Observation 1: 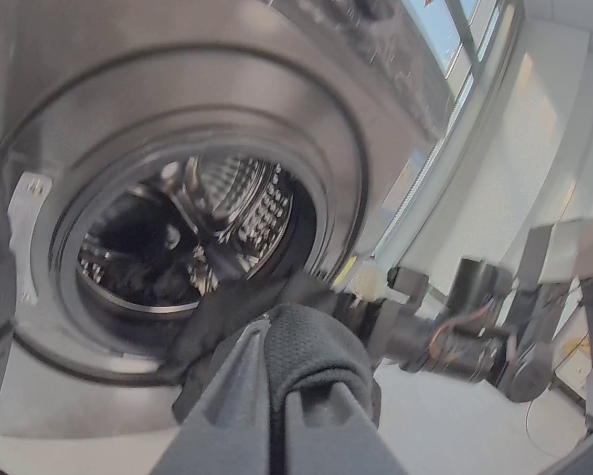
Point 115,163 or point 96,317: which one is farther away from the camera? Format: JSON {"result": "point 96,317"}
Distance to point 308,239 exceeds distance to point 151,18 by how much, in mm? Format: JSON {"result_mm": 261}
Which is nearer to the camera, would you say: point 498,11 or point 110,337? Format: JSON {"result": "point 110,337"}
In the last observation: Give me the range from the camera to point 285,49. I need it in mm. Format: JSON {"result_mm": 186}
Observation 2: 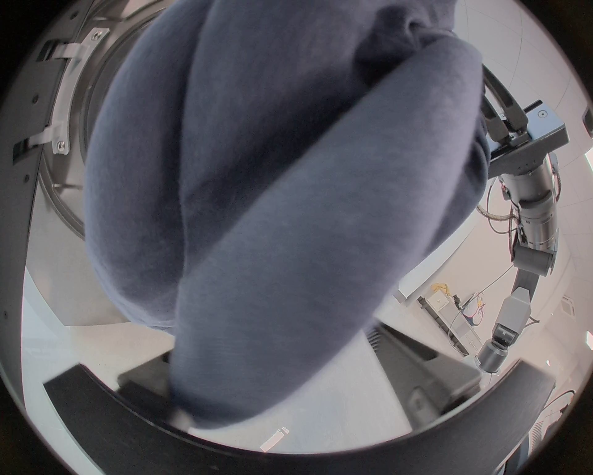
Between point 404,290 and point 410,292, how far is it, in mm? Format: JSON {"result_mm": 65}
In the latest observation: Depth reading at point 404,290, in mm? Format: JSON {"result_mm": 1469}
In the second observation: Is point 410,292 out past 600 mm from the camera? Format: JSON {"result": true}
